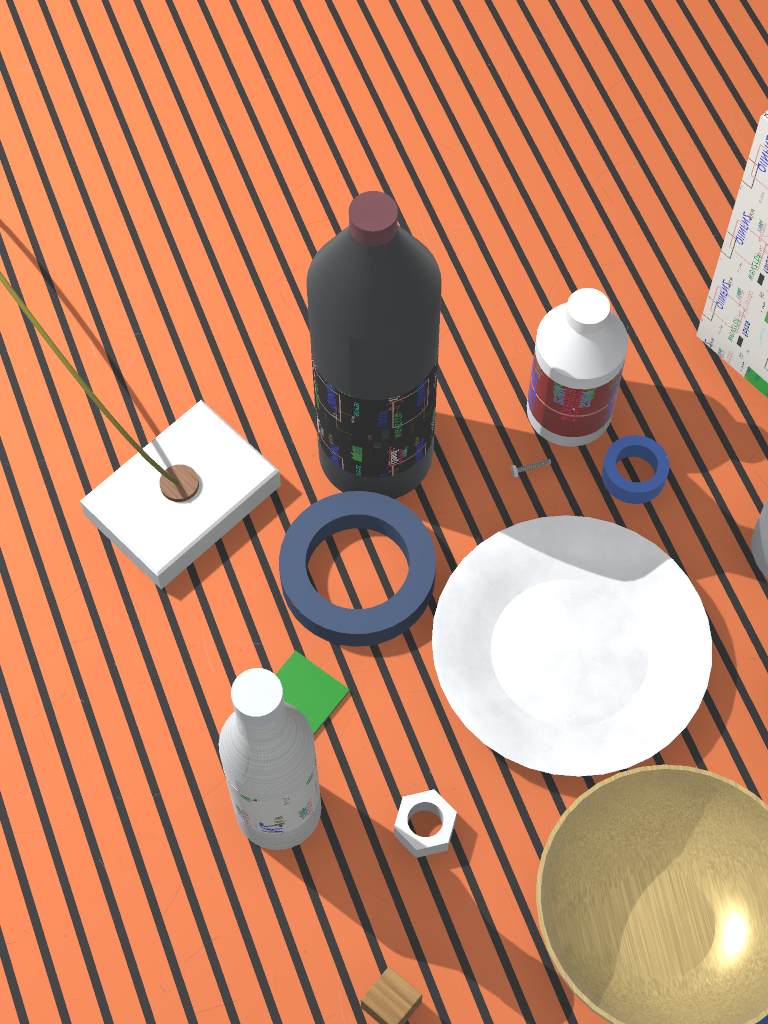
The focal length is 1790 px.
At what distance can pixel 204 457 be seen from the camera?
1340 millimetres

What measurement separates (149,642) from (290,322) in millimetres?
290

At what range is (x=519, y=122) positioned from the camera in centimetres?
151.2

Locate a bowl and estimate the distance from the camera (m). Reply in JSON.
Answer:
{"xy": [660, 898], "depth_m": 1.218}

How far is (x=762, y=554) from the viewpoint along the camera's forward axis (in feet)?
4.311

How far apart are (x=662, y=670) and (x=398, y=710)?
0.191 metres

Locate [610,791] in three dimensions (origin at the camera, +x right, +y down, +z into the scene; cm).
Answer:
(15.1, 18.7, 119.9)

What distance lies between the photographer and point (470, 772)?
4.140 ft

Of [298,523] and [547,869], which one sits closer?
[547,869]

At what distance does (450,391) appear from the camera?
4.584 ft

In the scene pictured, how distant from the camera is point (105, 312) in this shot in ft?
4.690

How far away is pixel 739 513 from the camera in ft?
4.431

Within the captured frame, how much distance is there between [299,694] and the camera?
128.3cm

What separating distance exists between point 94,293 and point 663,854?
0.625 metres

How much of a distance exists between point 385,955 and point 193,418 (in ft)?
1.389

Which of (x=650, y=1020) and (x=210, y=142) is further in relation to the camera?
(x=210, y=142)

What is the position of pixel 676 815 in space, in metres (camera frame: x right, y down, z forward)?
(0.199, 0.207, 1.222)

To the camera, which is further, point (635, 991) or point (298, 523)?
point (298, 523)
